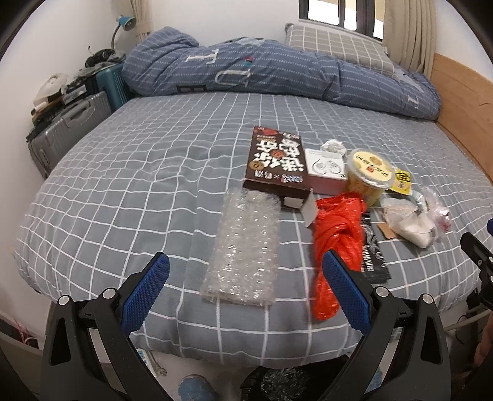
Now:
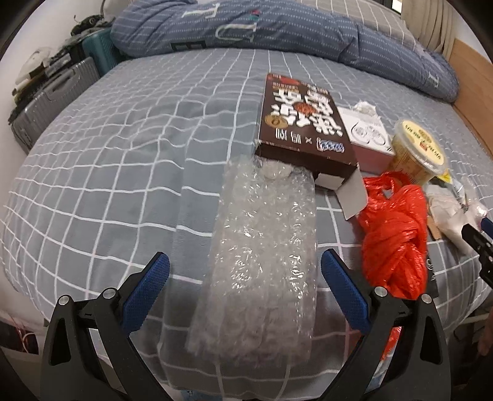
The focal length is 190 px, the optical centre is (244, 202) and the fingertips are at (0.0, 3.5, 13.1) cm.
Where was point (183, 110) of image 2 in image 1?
[192, 153]
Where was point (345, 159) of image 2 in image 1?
[301, 186]
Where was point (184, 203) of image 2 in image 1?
[197, 219]
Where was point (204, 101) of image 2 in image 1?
[208, 147]
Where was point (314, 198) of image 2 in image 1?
[280, 213]
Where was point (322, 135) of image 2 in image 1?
[286, 172]
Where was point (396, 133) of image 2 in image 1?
[348, 163]
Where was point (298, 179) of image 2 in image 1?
[269, 201]
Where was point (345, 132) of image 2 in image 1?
[305, 168]
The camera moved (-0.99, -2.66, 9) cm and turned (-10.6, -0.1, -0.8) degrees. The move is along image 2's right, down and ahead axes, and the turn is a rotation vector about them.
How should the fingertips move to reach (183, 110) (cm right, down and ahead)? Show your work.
In image 1: (192, 153)
Lens distortion: too large to triangulate
Estimated depth ≈ 25.2 cm
Right of the camera ≈ -9.3 cm
Down from the camera ≈ -13.9 cm
From the fingertips = (right, down, depth) - fingertips = (-9.3, -13.9, 25.2) - (0.0, 3.5, 13.1) = (-9.3, -17.4, 12.1) cm
Is that point where the fingertips would close? no
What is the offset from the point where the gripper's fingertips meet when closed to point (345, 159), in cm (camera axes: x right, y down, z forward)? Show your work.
In image 1: (301, 186)
Lens distortion: too large to triangulate
Estimated depth ≈ 14.1 cm
Right of the camera ≈ 8.5 cm
Down from the camera ≈ -3.6 cm
From the fingertips = (right, down, depth) - fingertips = (8.5, -3.6, 14.1) - (0.0, 3.5, 13.1) = (8.5, -7.1, 1.0) cm
Is that point where the fingertips would close? no
